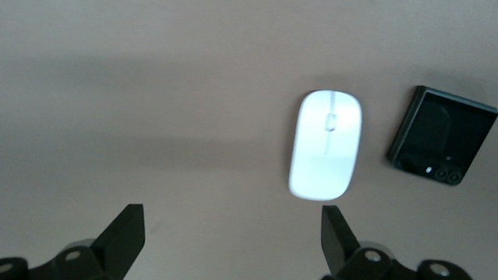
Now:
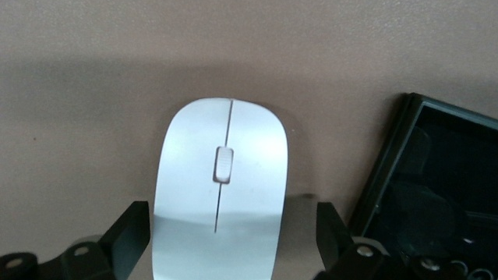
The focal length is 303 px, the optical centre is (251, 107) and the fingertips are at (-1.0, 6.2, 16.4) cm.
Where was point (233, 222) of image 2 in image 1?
[334, 149]
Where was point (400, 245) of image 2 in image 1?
[413, 162]
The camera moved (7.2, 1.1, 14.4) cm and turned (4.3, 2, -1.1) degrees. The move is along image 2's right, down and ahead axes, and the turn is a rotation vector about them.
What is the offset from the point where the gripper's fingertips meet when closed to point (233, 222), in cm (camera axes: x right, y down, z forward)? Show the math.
Same point in image 1: (334, 149)
Lens distortion: small
Without the rotation = (334, 149) rotated by (-4.3, -2, 1.1) degrees = (323, 173)
Shift in x = 323 − 233 = 90 px
Pixels from centre = 323 − 251 = 72 px
Depth = (focal length × move right − pixels from centre × move ahead) / shift = (303 × 7.2 − 72 × 14.4) / 90 = (2181.6 − 1036.8) / 90 = 1144.8 / 90 = 12.7 cm
Right of the camera = (x − centre x) × depth / focal length = (233 − 251) × 12.7 / 303 = -0.8 cm
Down from the camera = (y − centre y) × depth / focal length = (222 − 107) × 12.7 / 303 = 4.8 cm
From the fingertips = (right, down, depth) − fingertips = (-0.8, 4.8, 12.7) − (-1.0, 6.2, 16.4) = (0.2, -1.4, -3.7) cm
Between the fingers? maybe
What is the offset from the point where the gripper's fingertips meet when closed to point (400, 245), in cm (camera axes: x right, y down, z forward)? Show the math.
Same point in image 1: (413, 162)
Lens distortion: small
Without the rotation = (413, 162) rotated by (-4.3, -2, 1.1) degrees = (401, 188)
Shift in y = 188 − 245 = -57 px
Pixels from centre = 188 − 107 = 81 px
Depth = (focal length × move down − pixels from centre × move ahead) / shift = (303 × 1.1 − 81 × 14.4) / (-57) = (333.3 − 1166.4) / (-57) = -833.1 / (-57) = 14.6 cm
Right of the camera = (x − centre x) × depth / focal length = (400 − 251) × 14.6 / 303 = 7.2 cm
Down from the camera = (y − centre y) × depth / focal length = (245 − 107) × 14.6 / 303 = 6.6 cm
From the fingertips = (right, down, depth) − fingertips = (7.2, 6.6, 14.6) − (-1.0, 6.2, 16.4) = (8.2, 0.4, -1.8) cm
Between the fingers? no
